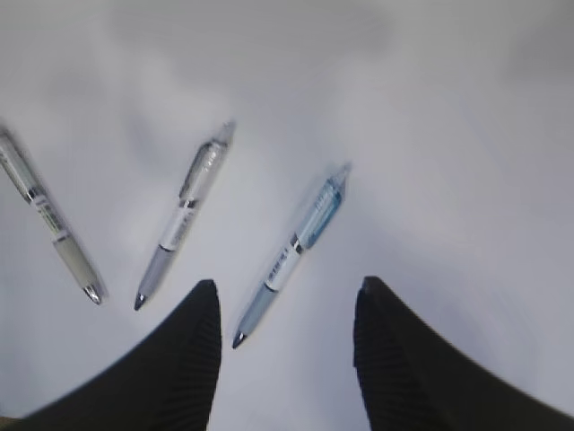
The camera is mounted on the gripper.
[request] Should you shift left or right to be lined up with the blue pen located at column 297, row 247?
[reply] right
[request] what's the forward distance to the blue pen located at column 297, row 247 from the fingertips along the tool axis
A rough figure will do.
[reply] 6 in
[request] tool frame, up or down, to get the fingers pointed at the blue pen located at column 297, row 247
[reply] down
